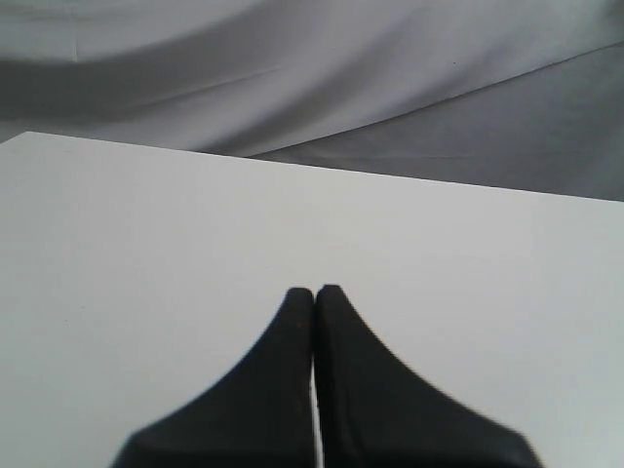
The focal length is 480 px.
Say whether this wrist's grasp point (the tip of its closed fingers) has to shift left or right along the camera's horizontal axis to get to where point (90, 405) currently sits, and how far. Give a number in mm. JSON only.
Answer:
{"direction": "left", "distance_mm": 153}

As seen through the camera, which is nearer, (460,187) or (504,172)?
(460,187)

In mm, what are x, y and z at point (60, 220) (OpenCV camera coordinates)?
(-281, 10, 547)

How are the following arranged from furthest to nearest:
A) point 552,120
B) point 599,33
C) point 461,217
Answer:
point 552,120
point 599,33
point 461,217

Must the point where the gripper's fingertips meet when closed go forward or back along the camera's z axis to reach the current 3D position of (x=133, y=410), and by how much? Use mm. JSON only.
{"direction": "forward", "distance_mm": 212}

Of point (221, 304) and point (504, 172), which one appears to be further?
point (504, 172)

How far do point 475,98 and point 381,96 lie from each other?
8.58 inches

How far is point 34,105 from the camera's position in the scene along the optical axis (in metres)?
1.14

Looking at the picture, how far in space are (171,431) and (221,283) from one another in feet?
1.34

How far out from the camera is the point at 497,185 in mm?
1231

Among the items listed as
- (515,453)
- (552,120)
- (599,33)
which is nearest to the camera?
(515,453)

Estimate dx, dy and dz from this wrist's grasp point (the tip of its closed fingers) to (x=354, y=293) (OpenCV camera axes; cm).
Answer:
(4.0, 4.6, 33.7)

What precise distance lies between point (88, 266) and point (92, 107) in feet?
2.59

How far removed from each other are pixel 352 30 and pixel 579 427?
35.06 inches

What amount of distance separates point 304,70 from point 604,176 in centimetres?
79.3

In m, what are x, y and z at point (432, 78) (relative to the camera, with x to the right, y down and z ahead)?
(0.278, -0.304, 1.097)

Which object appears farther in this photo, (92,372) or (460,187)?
(460,187)

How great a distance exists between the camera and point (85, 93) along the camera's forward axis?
3.682 ft

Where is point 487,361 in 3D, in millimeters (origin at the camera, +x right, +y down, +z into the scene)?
(141, 119, 385)

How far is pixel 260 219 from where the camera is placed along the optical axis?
0.57 metres

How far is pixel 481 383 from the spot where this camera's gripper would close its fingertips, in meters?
0.29

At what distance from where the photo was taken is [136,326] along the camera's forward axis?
405 mm

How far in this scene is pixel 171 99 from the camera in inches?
44.44

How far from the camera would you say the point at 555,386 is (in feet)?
1.20

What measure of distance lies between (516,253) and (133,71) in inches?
36.08

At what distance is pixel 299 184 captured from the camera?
66.4 cm

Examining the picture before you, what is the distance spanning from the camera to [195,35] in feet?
3.43
